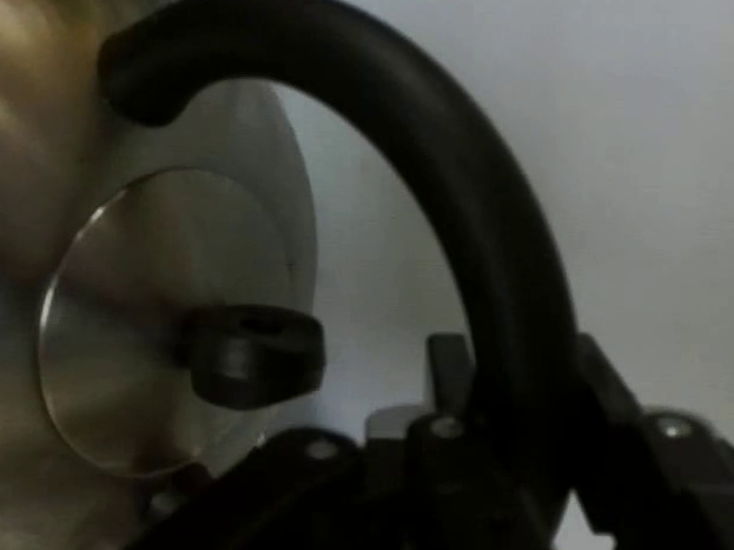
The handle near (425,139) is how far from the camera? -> 5.5 in
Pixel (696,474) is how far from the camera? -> 4.5 in
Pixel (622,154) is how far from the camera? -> 19.0 in
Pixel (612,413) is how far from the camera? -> 5.4 in
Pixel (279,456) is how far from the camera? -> 4.6 in
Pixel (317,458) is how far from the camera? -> 4.6 in
